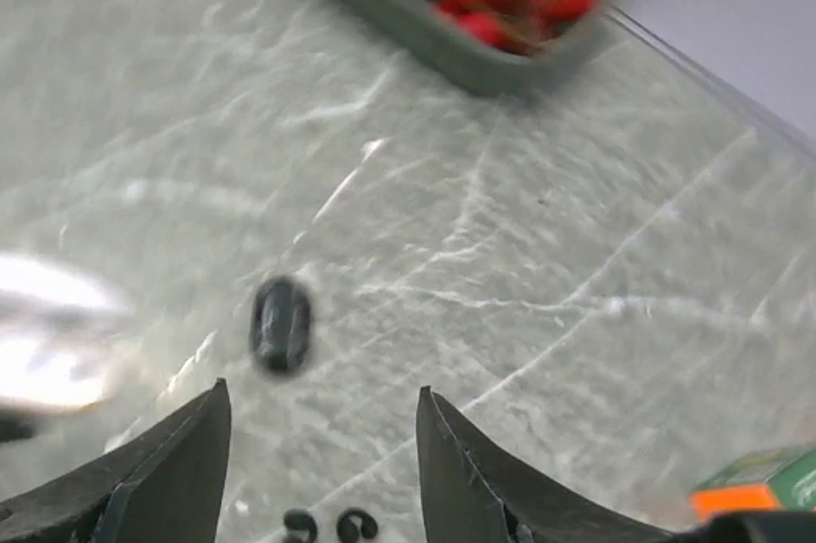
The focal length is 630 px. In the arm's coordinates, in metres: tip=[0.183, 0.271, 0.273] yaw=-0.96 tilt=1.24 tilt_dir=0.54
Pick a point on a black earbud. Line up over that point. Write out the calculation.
Black earbud: pixel (302, 527)
Spot straight below the gripper: (258, 504)
Error right in the picture ≈ 0.027 m
Error up in the picture ≈ -0.014 m
Picture right, in the arm's axes = (cos(yaw), sin(yaw)) = (cos(-0.96), sin(-0.96)) = (0.574, -0.819)
Picture up, in the arm's axes = (-sin(yaw), cos(yaw)) = (0.819, 0.574)
Move = error right · picture right + error up · picture up = 0.027 · (0.574, -0.819) + (-0.014) · (0.819, 0.574) = (0.004, -0.030) m
Goal = tip + move = (0.183, 0.271) + (0.004, -0.030) = (0.187, 0.241) m
Length of the move = √(0.004² + (-0.030)²) = 0.030 m
Lined up before the move (within 0.02 m)? 0.030 ≥ 0.02, so no
